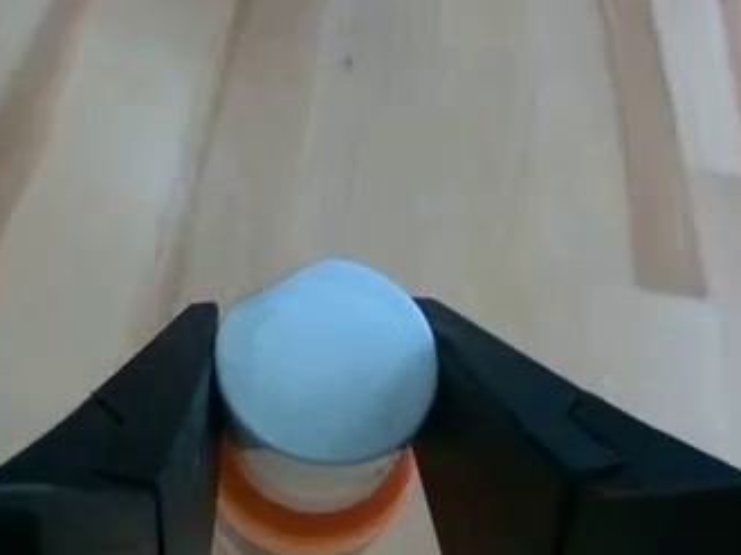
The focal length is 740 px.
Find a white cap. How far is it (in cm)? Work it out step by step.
Location: (324, 358)
Edge pixels: (234, 417), (424, 322)
Span in the image = √((424 - 234)² + (417 - 322)²) = 212 px
Physical span ≈ 2.7 cm
Distance = focal length × physical span / span in the image = 740 × 2.7 / 212 = 9.4 cm
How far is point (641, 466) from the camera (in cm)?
6.3
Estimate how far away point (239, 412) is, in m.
0.087
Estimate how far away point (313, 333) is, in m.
0.092
